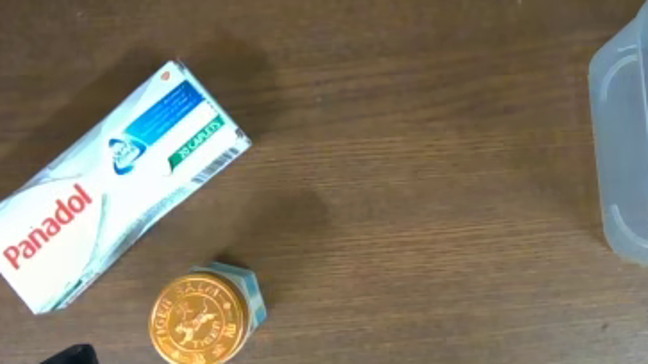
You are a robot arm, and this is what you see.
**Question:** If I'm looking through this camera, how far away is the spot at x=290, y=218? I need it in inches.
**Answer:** About 11.6in from the camera.

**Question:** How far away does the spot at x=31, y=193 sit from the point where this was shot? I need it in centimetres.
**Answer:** 27.2cm from the camera.

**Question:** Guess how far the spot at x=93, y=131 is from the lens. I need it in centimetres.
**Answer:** 27.3cm, roughly.

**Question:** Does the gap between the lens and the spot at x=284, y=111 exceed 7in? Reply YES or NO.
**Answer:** YES

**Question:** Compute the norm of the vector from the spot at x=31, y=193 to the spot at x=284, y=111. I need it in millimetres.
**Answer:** Around 120mm, point to point.

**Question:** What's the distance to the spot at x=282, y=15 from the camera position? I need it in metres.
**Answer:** I'd say 0.303m.

